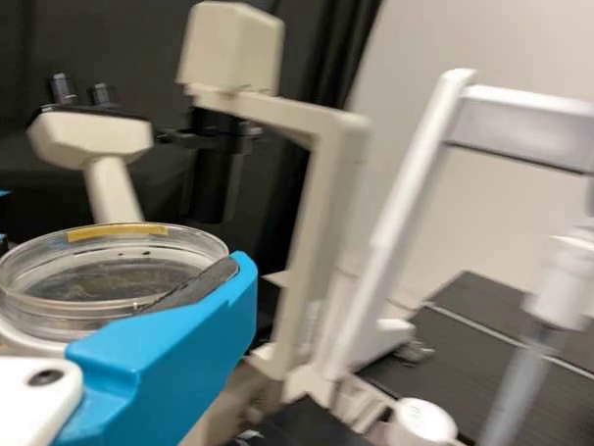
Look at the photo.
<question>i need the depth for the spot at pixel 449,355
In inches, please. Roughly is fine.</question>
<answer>19 inches.</answer>
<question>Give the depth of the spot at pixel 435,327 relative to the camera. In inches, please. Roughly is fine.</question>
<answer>21 inches.</answer>
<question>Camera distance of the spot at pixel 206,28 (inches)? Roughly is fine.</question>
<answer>15 inches.</answer>
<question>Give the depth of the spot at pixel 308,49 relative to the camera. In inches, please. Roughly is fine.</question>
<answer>46 inches.</answer>
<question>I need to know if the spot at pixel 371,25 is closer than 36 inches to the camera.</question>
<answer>Nope.</answer>
